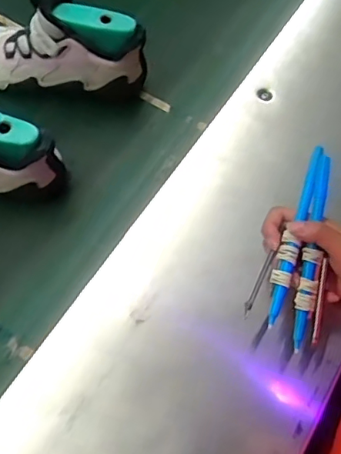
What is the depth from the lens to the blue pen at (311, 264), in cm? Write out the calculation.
Edges: (324, 152), (299, 351)
True span across the view ~ 17.6 cm
Apparent span = sqrt((324 - 299)**2 + (351 - 152)**2) = 201 px
Focal length ~ 520 px
Distance = focal length * true span / apparent span = 520 * 17.6 / 201 = 45.5 cm
